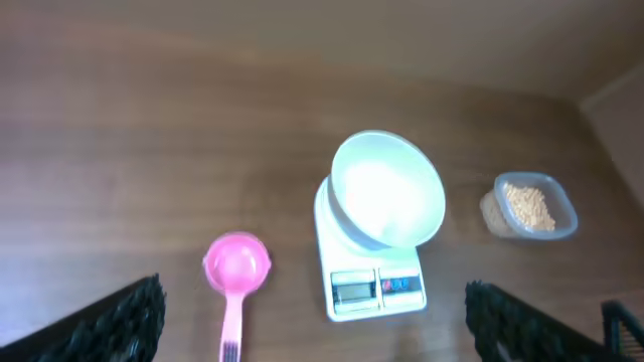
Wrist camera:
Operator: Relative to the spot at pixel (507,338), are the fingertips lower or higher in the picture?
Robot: In the picture, the fingertips appear higher than the spot at pixel (507,338).
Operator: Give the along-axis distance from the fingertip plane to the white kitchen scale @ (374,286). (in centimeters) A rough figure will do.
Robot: I'd say 27 centimeters.
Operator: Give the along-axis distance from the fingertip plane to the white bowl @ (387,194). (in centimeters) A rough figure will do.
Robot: I'd say 37 centimeters.
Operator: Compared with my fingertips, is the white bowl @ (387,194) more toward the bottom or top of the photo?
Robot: The white bowl @ (387,194) is closer to the top edge than the fingertips.
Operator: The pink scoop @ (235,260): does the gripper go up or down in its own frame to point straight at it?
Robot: In the end effector's frame, the vertical direction toward the pink scoop @ (235,260) is down.
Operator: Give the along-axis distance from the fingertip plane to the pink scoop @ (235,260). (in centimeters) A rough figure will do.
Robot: I'd say 26 centimeters.
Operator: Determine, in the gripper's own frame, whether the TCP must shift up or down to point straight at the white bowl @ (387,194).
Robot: In gripper coordinates, the vertical direction toward the white bowl @ (387,194) is down.
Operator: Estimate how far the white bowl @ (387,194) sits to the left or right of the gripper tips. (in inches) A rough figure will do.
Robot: 4 inches to the right.
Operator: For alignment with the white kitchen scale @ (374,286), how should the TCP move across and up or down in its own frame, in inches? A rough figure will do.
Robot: It's 3 inches to the right and 10 inches down in the gripper's frame.
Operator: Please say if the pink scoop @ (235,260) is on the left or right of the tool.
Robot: It's left for the pink scoop @ (235,260).
